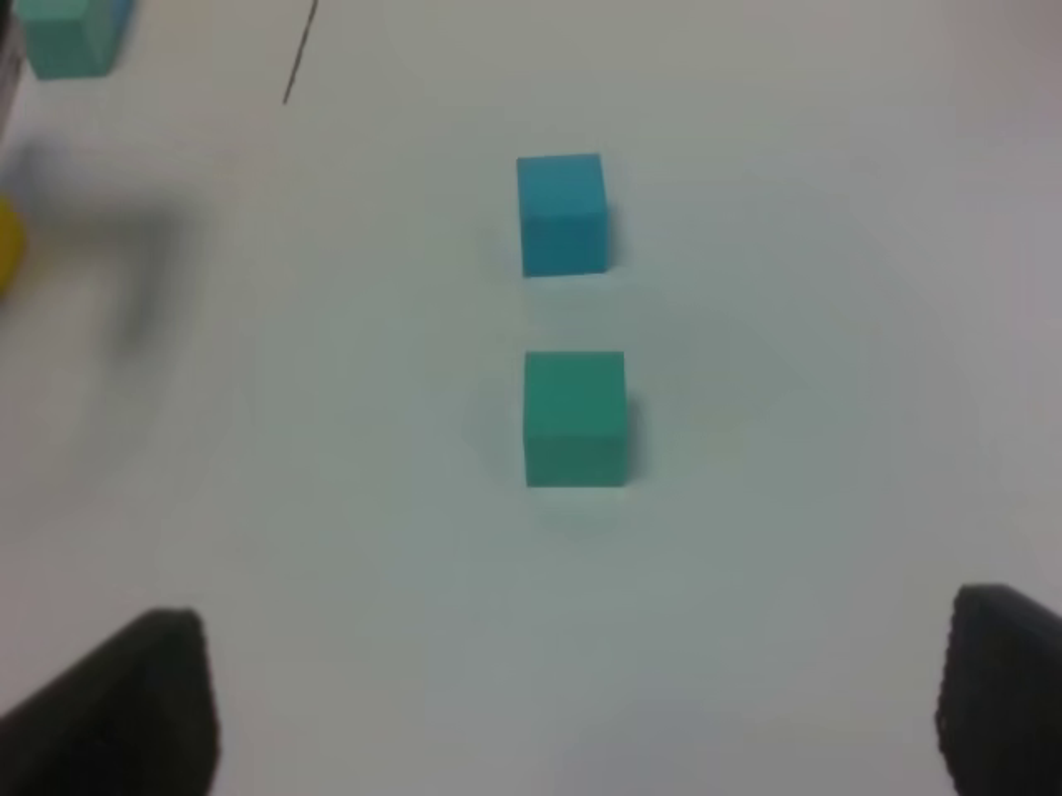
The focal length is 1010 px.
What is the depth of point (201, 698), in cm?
11.6
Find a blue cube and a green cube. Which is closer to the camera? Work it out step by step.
Blue cube: pixel (563, 213), depth ≈ 45.6 cm
Green cube: pixel (576, 417), depth ≈ 39.0 cm
Depths: 39.0 < 45.6
Closer: green cube
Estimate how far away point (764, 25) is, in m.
0.618
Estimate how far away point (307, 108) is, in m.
0.569
